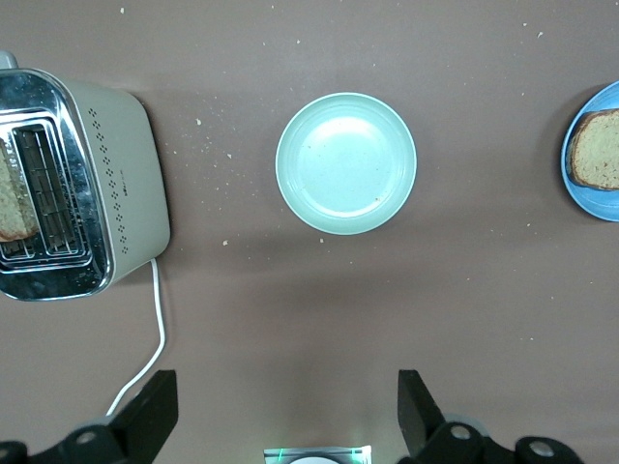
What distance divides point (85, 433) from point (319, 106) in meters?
0.481

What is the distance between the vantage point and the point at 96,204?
15.78 inches

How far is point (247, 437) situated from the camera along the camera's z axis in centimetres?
67.9

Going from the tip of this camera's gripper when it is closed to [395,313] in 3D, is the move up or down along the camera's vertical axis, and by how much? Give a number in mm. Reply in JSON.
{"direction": "down", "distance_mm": 64}

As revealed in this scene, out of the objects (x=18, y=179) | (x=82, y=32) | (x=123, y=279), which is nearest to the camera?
(x=18, y=179)

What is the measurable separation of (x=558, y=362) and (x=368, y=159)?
464mm

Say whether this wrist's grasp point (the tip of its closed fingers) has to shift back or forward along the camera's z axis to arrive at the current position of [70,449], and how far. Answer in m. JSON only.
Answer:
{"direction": "back", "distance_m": 0.066}

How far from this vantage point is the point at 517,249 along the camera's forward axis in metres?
0.571

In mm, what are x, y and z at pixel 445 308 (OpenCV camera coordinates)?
(213, 117, 600)

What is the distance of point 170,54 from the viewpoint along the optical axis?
0.526m

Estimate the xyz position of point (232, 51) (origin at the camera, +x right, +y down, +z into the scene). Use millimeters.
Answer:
(-112, -258, 521)

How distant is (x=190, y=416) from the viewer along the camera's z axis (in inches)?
26.50

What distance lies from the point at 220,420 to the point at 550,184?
67.1 centimetres

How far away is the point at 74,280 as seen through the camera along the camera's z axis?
16.51 inches

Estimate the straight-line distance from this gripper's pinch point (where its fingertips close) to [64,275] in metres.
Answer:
0.370

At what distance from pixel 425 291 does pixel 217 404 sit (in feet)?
1.358

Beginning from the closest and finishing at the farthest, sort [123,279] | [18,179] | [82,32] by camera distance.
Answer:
1. [18,179]
2. [82,32]
3. [123,279]

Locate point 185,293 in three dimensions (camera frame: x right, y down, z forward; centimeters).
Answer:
(-20.9, 9.4, 61.3)

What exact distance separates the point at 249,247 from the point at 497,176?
388 millimetres

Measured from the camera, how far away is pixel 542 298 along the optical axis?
58.8 cm

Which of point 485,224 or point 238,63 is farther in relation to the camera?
point 485,224

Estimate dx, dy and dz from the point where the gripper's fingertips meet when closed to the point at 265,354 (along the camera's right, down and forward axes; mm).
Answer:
(-69, 138, 470)

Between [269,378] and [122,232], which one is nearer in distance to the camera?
[122,232]

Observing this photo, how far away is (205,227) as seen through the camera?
585 mm

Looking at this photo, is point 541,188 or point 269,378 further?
point 269,378

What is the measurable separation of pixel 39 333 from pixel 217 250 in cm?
35.8

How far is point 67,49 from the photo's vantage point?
0.530 metres
